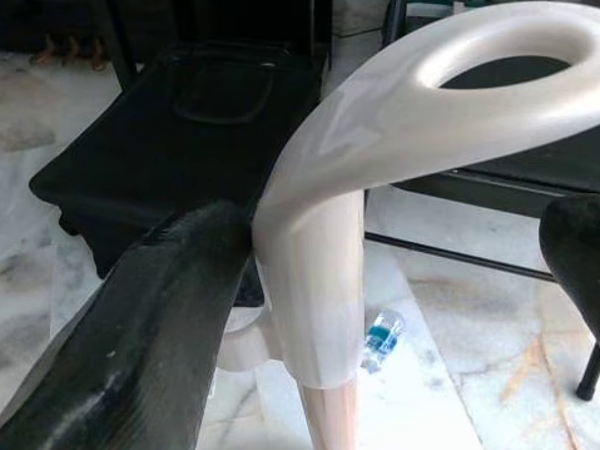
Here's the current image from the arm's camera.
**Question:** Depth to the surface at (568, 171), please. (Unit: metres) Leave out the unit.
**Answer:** 0.557

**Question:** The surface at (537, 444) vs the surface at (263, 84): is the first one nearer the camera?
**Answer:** yes

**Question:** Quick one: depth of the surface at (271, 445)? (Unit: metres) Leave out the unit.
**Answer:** 0.791

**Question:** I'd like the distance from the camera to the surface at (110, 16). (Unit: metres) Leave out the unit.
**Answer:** 0.926

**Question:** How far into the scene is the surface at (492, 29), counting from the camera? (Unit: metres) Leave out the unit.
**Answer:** 0.076

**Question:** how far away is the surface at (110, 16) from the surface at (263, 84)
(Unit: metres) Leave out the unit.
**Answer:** 0.298

